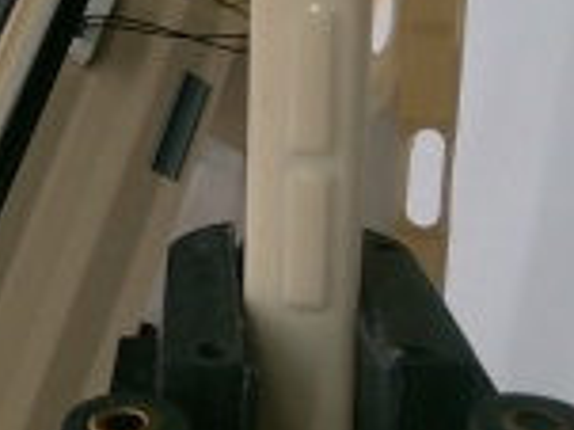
### Can you tell how far the spot at pixel (287, 108) is from the camera? In m, please. Leave out the unit.
0.082

### Is the spot at pixel (9, 226) set back farther from the camera than the spot at pixel (226, 275)? Answer yes or no.
Yes

### How far off is the spot at pixel (541, 249) from whoever took this picture? In m, please. Leave out the unit.
0.305

### What distance separates the spot at pixel (112, 47) from the camera? In m, please. Leave out the unit.
1.514

### In this image, which is closer: the spot at pixel (153, 169) or the spot at pixel (32, 74)?
spot at pixel (32, 74)

### Measure how far the spot at pixel (112, 47) and the spot at pixel (32, 74) are from each other. In m, please. Leave out the unit.
0.438

